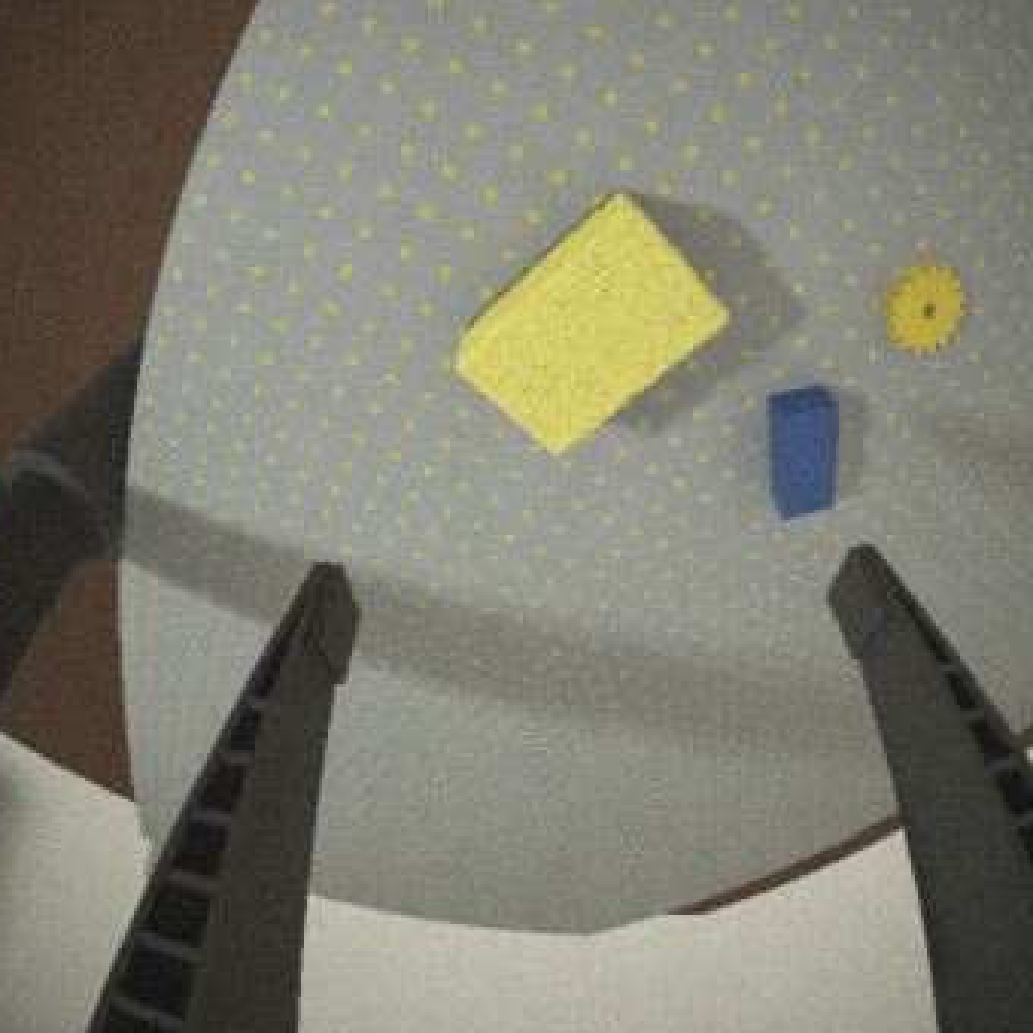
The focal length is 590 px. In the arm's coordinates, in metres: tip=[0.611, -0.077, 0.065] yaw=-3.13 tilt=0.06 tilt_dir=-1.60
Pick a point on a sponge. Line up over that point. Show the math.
Sponge: at (587, 326)
Where the gripper would land: (568, 323)
Error right in the picture ≈ 0.007 m
Error up in the picture ≈ -0.001 m
Picture right, in the arm's axes = (cos(yaw), sin(yaw)) = (cos(-3.13), sin(-3.13)) = (-1.000, -0.012)
Picture up, in the arm's axes = (-sin(yaw), cos(yaw)) = (0.012, -1.000)
Move = error right × picture right + error up × picture up = 0.007 × (-1.000, -0.012) + (-0.001) × (0.012, -1.000) = (-0.007, 0.001) m
New position = tip + move = (0.611, -0.077) + (-0.007, 0.001) = (0.604, -0.076) m
Length of the move = √((-0.007)² + 0.001²) = 0.007 m
Lined up already (within 0.02 m)? 0.007 < 0.02, so yes
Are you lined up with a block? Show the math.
Block: at (803, 451)
Where the gripper would land: (568, 323)
Error right in the picture ≈ 0.108 m
Error up in the picture ≈ -0.065 m
Picture right, in the arm's axes = (cos(yaw), sin(yaw)) = (cos(-3.13), sin(-3.13)) = (-1.000, -0.012)
Picture up, in the arm's axes = (-sin(yaw), cos(yaw)) = (0.012, -1.000)
Move = error right × picture right + error up × picture up = 0.108 × (-1.000, -0.012) + (-0.065) × (0.012, -1.000) = (-0.109, 0.064) m
New position = tip + move = (0.611, -0.077) + (-0.109, 0.064) = (0.502, -0.013) m
Length of the move = √((-0.109)² + 0.064²) = 0.126 m
Lined up (within 0.02 m)? 0.126 ≥ 0.02, so no
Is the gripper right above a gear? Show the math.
Gear: at (912, 302)
Where the gripper would land: (568, 323)
Error right in the picture ≈ 0.156 m
Error up in the picture ≈ 0.004 m
Picture right, in the arm's axes = (cos(yaw), sin(yaw)) = (cos(-3.13), sin(-3.13)) = (-1.000, -0.012)
Picture up, in the arm's axes = (-sin(yaw), cos(yaw)) = (0.012, -1.000)
Move = error right × picture right + error up × picture up = 0.156 × (-1.000, -0.012) + 0.004 × (0.012, -1.000) = (-0.156, -0.006) m
New position = tip + move = (0.611, -0.077) + (-0.156, -0.006) = (0.455, -0.083) m
Length of the move = √((-0.156)² + (-0.006)²) = 0.156 m
Lined up (within 0.02 m)? 0.156 ≥ 0.02, so no
